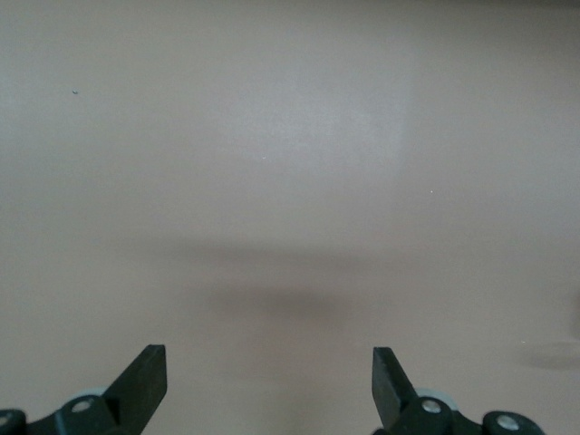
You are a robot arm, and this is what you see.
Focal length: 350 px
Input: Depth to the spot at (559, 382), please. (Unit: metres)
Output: 0.609 metres
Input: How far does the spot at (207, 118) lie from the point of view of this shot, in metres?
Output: 0.538 metres
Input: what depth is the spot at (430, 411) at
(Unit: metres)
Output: 0.101 metres
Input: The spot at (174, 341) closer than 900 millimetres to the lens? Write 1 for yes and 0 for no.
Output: 1
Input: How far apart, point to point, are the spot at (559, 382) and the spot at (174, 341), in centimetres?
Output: 67.1 centimetres
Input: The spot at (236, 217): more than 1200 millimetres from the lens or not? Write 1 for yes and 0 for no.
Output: 0
